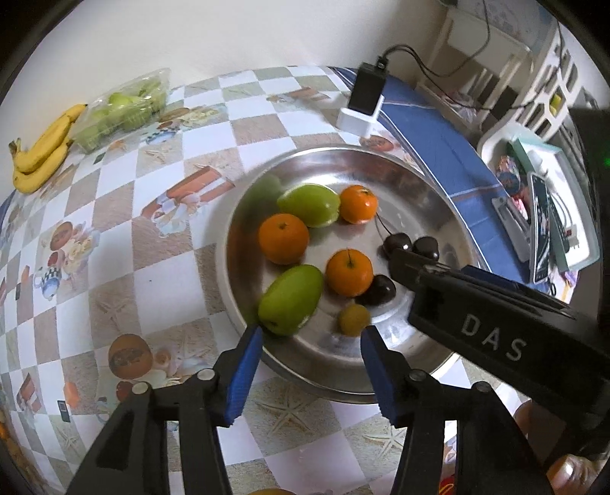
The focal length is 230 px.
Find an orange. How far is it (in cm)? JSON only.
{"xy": [282, 234], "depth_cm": 17.1}
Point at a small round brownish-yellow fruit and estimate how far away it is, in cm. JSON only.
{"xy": [354, 318], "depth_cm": 16.7}
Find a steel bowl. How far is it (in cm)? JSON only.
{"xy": [320, 360], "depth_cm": 16.6}
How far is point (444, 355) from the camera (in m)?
0.156
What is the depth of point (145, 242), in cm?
18.5
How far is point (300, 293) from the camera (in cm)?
15.7
